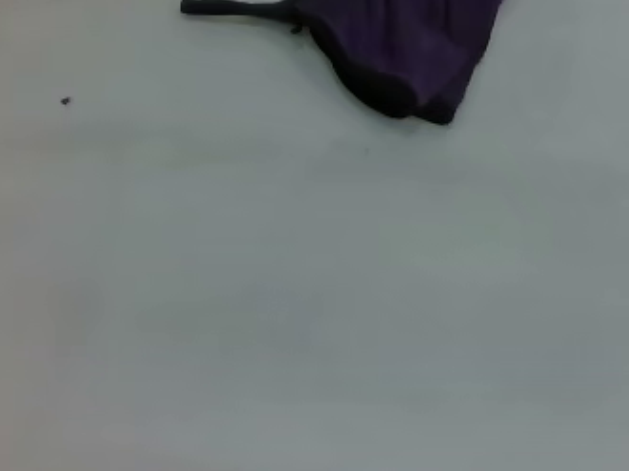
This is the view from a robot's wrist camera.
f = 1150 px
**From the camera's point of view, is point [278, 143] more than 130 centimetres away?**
Nope

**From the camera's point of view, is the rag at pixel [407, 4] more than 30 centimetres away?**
Yep

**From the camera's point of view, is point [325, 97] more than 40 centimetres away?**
Yep

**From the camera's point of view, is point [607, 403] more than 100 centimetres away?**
Nope

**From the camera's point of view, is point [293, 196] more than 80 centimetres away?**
Nope

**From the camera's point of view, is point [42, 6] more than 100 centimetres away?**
Nope

